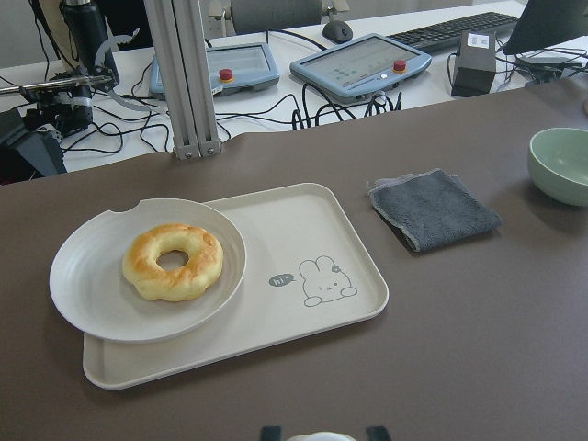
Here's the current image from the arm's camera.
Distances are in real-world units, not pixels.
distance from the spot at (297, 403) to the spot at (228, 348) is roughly 8.5cm
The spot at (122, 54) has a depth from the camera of 114.5cm.
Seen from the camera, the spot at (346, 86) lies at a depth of 95.9cm.
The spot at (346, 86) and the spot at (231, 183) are 48.7cm apart.
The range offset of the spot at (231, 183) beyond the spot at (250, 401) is 21.6cm.
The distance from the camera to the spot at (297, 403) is 37.7cm.
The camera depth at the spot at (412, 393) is 38.3cm.
